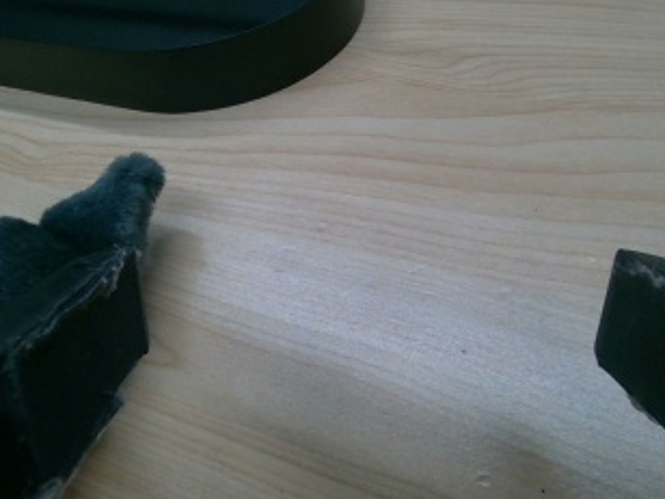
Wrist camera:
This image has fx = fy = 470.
Quick one: depth of the spot at pixel (532, 100)? Close to 17.8 cm.
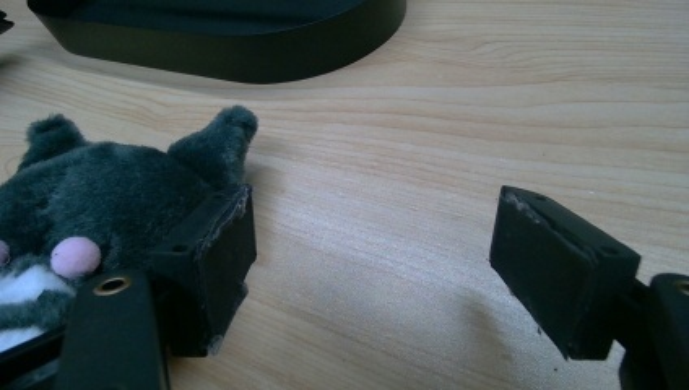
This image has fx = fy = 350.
Quick one: depth of the spot at pixel (39, 223)? Close to 9.4 cm.
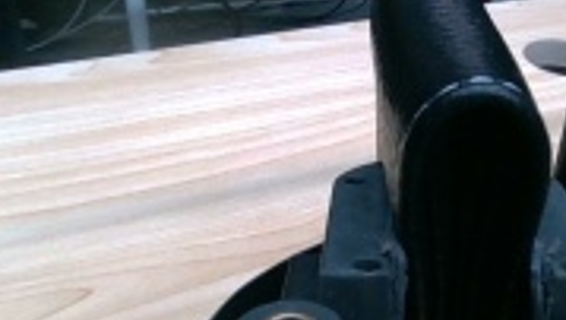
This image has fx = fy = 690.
Quick one: depth of the spot at pixel (320, 93)? Close to 34.6 cm.
